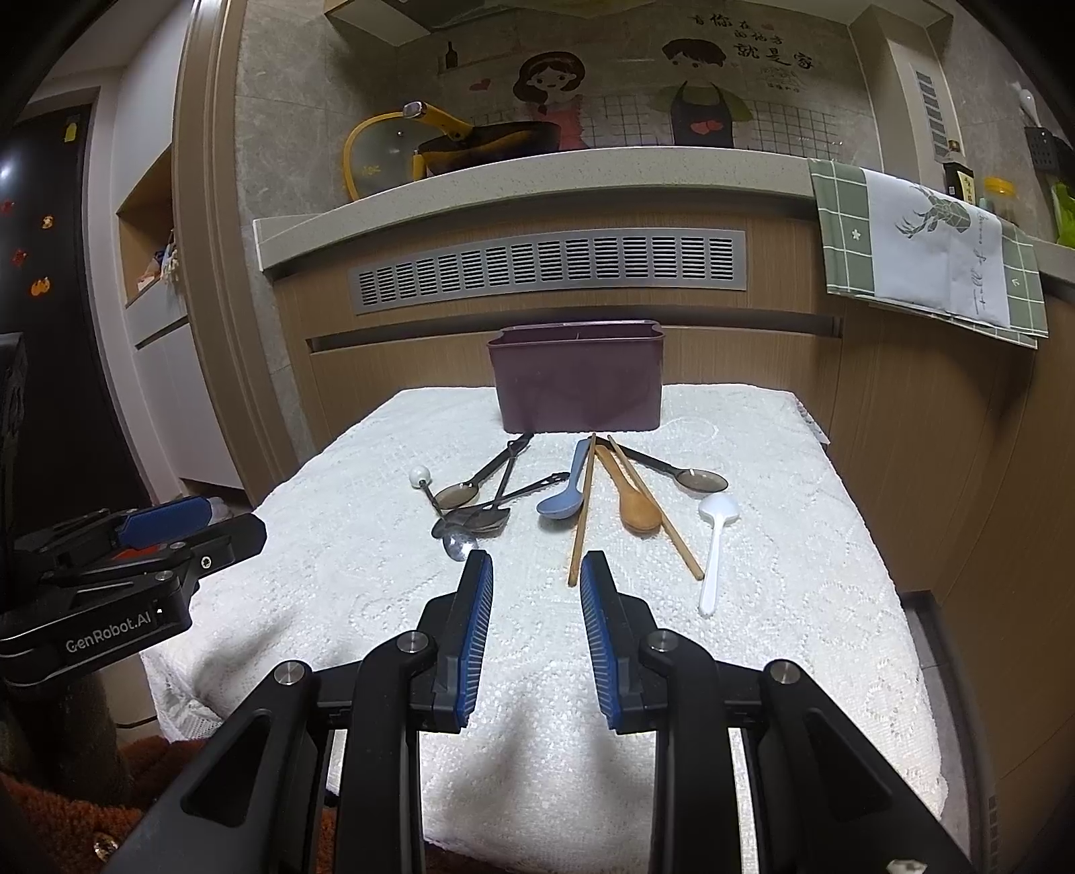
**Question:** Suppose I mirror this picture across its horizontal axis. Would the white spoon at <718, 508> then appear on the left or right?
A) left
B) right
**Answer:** B

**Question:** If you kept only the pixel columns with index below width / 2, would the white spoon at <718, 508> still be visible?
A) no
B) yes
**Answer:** A

